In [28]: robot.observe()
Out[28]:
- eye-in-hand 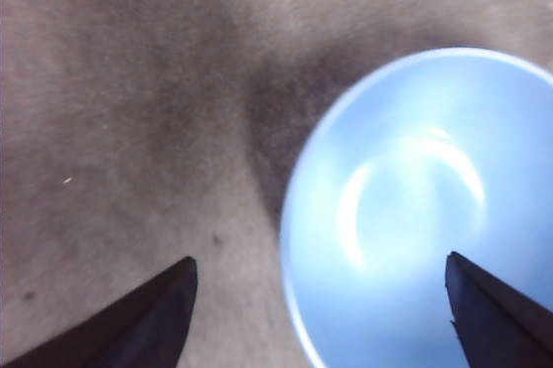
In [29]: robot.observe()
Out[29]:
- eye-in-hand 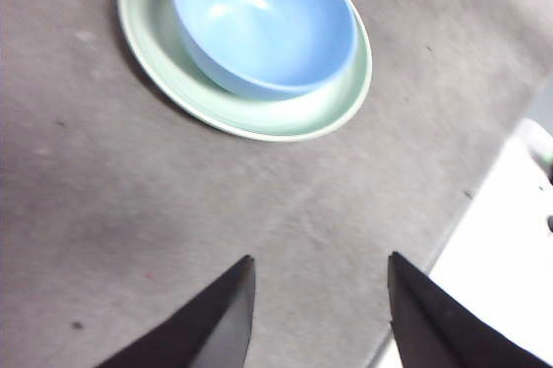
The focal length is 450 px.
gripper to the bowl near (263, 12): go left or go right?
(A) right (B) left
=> B
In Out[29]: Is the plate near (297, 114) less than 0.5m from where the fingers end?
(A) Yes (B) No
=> A
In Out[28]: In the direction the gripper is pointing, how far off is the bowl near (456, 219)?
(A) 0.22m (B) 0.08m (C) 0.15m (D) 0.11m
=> B
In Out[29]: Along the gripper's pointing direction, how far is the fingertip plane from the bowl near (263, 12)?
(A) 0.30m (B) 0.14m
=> A
